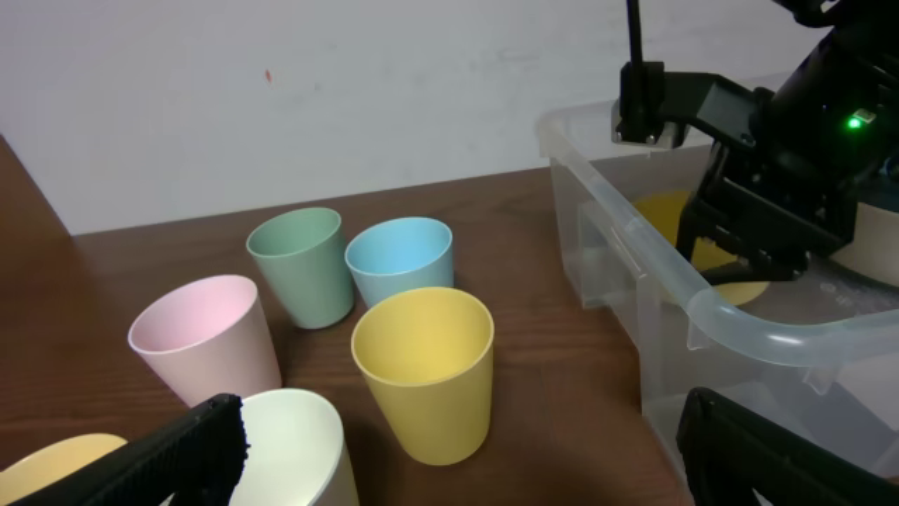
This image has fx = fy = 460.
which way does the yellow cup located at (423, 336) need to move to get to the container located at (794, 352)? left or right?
Right.
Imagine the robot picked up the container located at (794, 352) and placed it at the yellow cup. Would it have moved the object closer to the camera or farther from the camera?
Farther.
